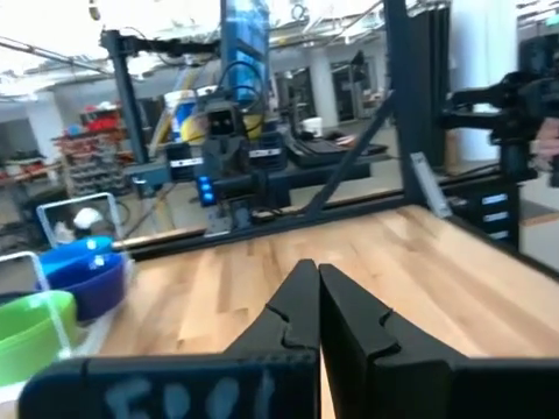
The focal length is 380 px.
Please report the distance between the lens and point 503,329. (Unit: inches) Roughly is fine. Say it as you would aloud.
sixteen inches
nearer the camera? point 474,260 or point 353,299
point 353,299
the depth at point 79,104 in inches? Roughly is fine. Say it as you would aloud.
one hundred sixty-four inches
